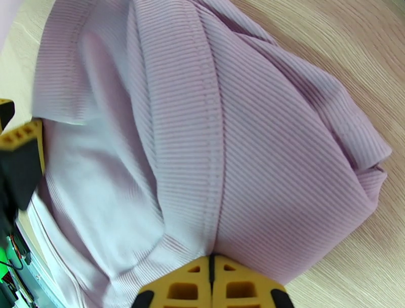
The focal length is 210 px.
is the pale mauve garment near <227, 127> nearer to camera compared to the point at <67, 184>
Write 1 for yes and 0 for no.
1
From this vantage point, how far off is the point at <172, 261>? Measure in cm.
10.2 cm.
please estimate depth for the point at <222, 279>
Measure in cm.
6.8 cm.
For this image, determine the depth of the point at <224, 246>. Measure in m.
0.089 m.
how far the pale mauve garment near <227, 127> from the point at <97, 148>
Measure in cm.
8.3 cm.
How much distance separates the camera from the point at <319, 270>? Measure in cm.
9.7 cm.
